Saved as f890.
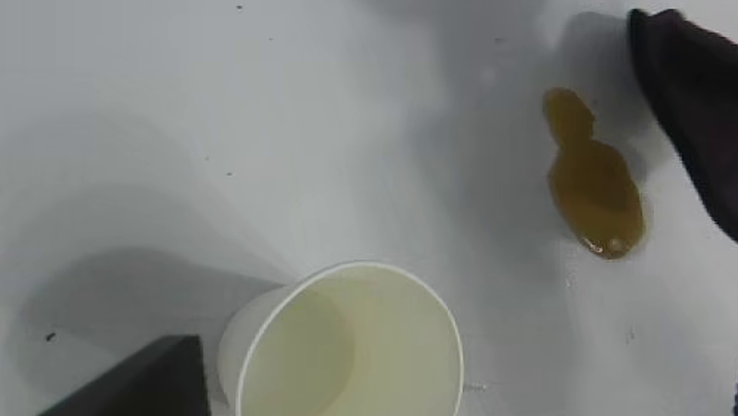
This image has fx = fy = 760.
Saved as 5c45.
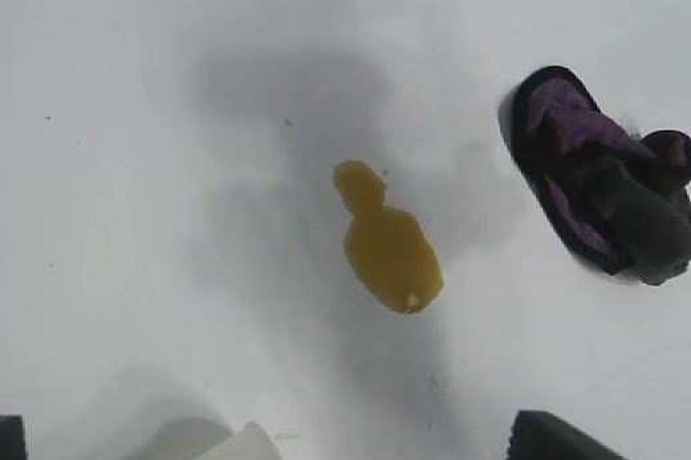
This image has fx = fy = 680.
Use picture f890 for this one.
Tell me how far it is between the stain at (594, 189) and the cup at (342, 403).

15.6 cm.

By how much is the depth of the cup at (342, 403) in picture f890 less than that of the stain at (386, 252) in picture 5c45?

6.4 cm.

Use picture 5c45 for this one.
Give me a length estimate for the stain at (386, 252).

9.1 cm.

